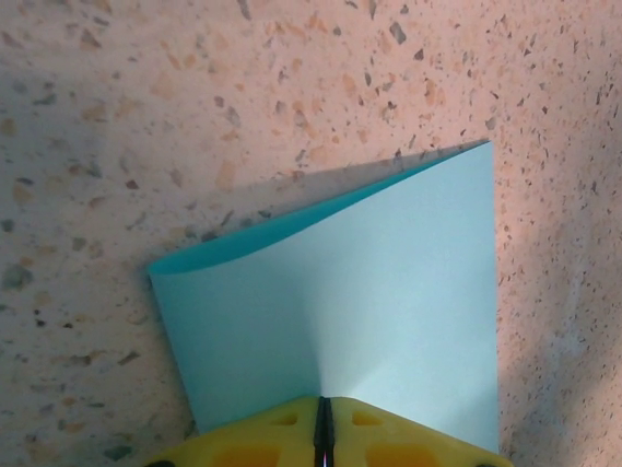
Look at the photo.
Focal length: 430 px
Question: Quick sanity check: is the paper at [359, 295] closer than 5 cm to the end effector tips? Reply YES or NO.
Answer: YES

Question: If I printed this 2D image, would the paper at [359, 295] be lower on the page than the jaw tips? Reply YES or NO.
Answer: NO

